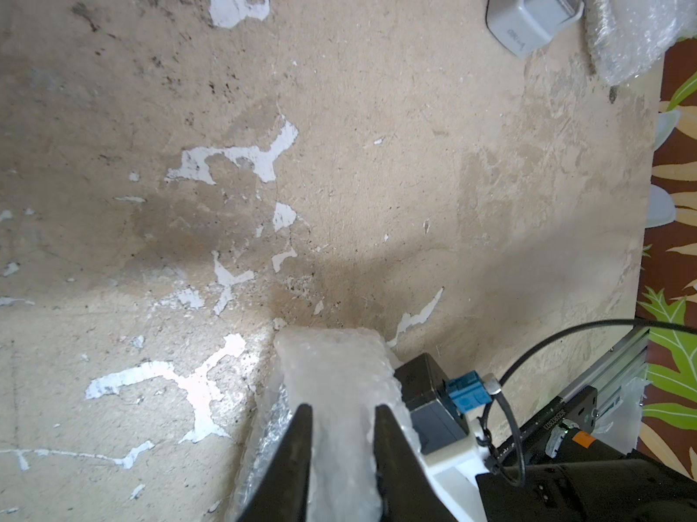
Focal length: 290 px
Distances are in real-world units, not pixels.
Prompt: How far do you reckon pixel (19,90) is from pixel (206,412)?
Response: 15.8 centimeters

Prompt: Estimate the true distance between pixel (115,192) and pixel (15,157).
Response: 3.3 centimeters

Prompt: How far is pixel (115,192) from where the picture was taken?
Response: 12.7 centimeters

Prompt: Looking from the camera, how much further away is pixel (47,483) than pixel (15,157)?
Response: 2.2 centimeters

